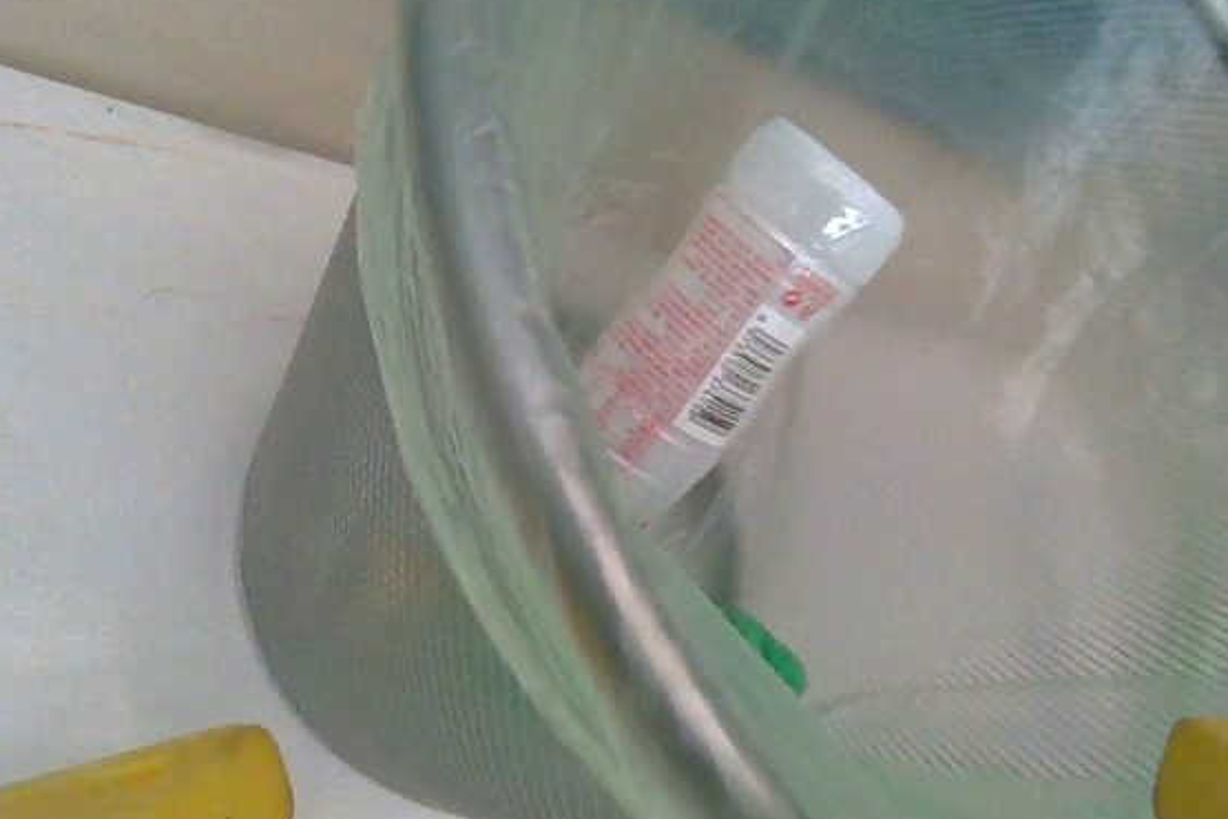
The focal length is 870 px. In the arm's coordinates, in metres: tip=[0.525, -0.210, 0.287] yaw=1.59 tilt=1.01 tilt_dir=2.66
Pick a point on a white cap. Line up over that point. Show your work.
White cap: pixel (815, 198)
Going straight down, the gripper lands at: (719, 767)
Error right in the picture ~ 0.082 m
Error up in the picture ~ 0.150 m
Picture right, in the arm's axes = (cos(yaw), sin(yaw)) = (cos(1.59), sin(1.59)) = (-0.019, 1.000)
Picture up, in the arm's axes = (-sin(yaw), cos(yaw)) = (-1.000, -0.019)
Move = error right * picture right + error up * picture up = 0.082 * (-0.019, 1.000) + 0.150 * (-1.000, -0.019) = (-0.152, 0.079) m
Target = tip + move = (0.525, -0.210) + (-0.152, 0.079) = (0.373, -0.131) m
Distance to move = sqrt((-0.152)**2 + 0.079**2) = 0.171 m
Lined up to begin with (within 0.02 m)? 0.171 >= 0.02, so no
